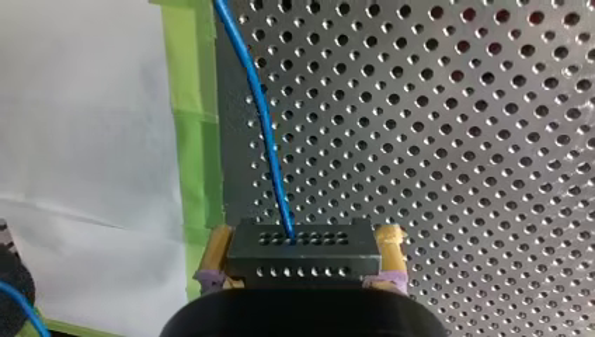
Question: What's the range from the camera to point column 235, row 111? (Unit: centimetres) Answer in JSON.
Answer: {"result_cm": 34.2}

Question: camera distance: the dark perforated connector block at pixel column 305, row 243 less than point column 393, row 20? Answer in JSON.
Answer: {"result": true}

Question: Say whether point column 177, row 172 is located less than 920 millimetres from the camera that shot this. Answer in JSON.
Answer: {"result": true}

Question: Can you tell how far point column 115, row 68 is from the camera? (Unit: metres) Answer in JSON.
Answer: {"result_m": 0.349}

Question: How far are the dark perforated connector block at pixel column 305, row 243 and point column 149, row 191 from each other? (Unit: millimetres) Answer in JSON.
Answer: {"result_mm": 331}

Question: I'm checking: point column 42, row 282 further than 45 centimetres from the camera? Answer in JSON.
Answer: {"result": true}

